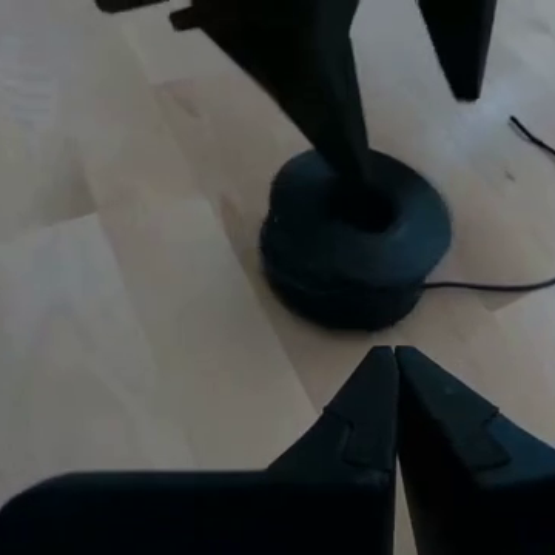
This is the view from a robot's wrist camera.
(1) From this vantage point, how far off is the small black puck-like spool at (x=353, y=239)?
Solution: About 179 millimetres
(2) For a 50 millimetres opening, is the small black puck-like spool at (x=353, y=239) narrow enough?
Solution: Nope
